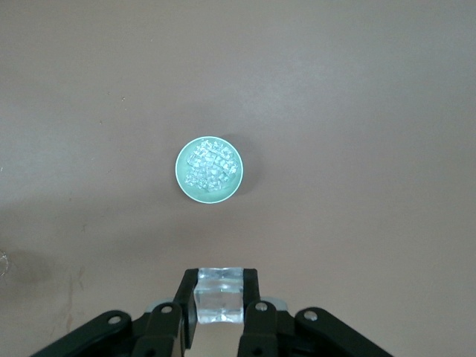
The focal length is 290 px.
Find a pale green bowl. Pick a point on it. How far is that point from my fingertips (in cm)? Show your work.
Where the fingertips would meet: at (220, 284), depth ≈ 16.4 cm
Pale green bowl: at (202, 196), depth ≈ 59.6 cm
Ahead = object depth − fingertip depth = 59.6 − 16.4 = 43.2 cm
Right of the fingertips ≈ -6.6 cm
Down from the fingertips ≈ -2.5 cm
Total distance = √(ahead² + right² + down²) = √(43.2² + (-6.6)² + (-2.5)²) = 43.8 cm
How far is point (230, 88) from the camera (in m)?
0.59
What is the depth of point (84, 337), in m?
0.10
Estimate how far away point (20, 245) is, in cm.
65.2
